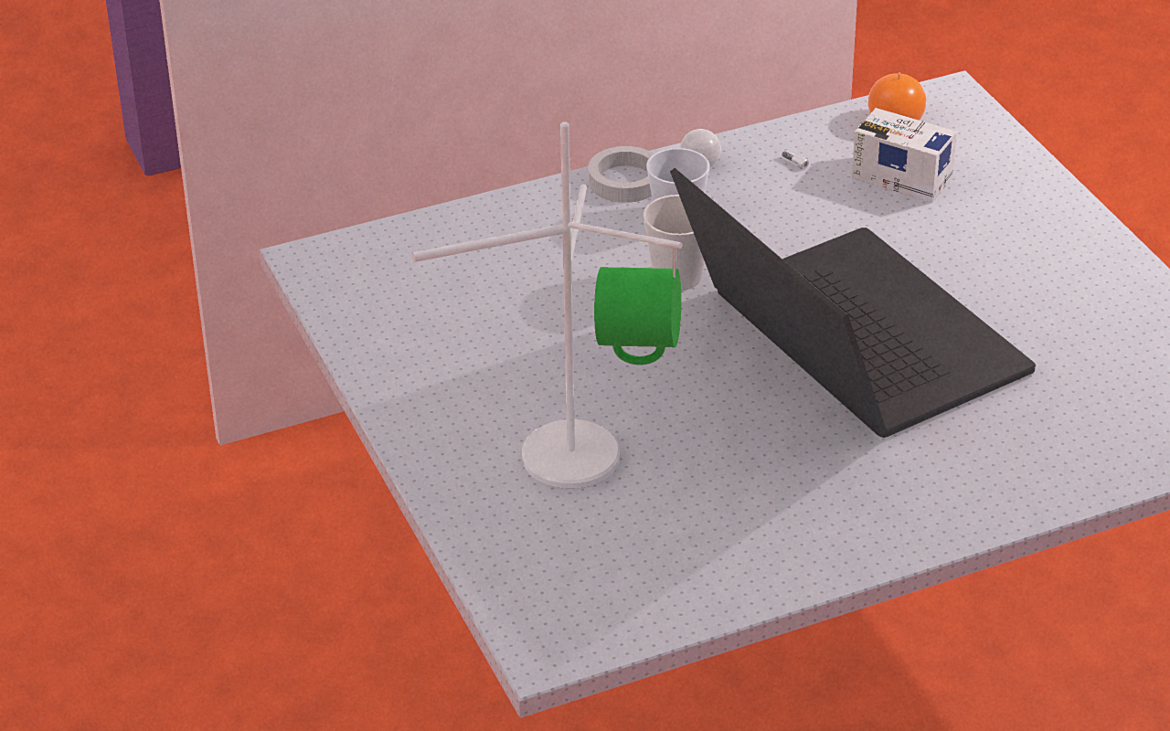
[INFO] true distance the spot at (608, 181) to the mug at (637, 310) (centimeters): 73
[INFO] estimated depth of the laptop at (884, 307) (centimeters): 337
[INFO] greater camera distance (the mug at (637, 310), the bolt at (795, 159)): bolt
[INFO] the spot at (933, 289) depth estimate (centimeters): 340
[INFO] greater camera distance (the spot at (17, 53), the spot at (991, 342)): spot at (17, 53)
